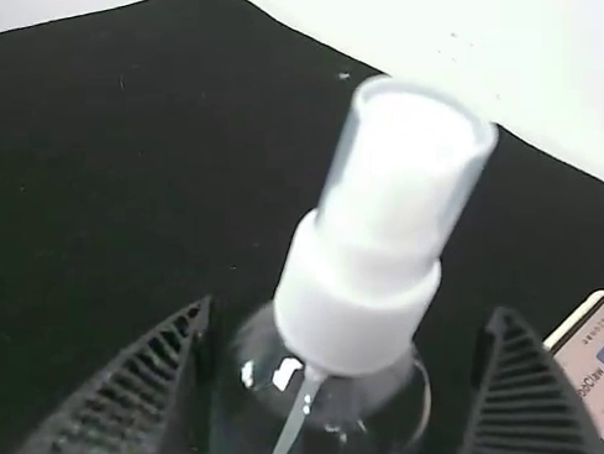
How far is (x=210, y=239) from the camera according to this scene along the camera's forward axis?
0.24m

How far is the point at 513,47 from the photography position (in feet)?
1.18

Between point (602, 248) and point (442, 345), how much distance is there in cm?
10.7

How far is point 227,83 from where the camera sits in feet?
1.12

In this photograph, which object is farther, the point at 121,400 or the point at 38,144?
the point at 38,144

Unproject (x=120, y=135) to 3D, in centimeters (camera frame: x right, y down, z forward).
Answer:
(-9.5, -4.8, 29.1)

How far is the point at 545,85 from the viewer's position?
1.165 feet

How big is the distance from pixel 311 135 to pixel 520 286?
13.3 cm

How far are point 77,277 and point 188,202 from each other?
0.202ft

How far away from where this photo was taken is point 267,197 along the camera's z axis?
10.56 inches

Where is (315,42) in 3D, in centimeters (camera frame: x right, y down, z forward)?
(1.0, -13.0, 39.6)

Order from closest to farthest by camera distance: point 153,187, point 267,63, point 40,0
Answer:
point 153,187 → point 267,63 → point 40,0

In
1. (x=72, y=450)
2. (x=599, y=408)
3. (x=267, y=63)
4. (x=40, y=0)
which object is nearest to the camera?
(x=72, y=450)

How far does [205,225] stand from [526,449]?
0.598 feet

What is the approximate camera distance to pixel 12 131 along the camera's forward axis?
0.923 feet

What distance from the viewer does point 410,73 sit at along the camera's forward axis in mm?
413

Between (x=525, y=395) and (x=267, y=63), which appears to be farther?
(x=267, y=63)

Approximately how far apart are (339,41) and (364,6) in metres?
0.04

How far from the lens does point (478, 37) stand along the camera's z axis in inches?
14.68

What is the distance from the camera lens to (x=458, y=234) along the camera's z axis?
267mm

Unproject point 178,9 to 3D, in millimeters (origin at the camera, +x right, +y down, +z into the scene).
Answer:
(-91, -159, 407)

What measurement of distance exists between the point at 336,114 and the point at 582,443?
263mm

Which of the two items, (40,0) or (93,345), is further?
(40,0)
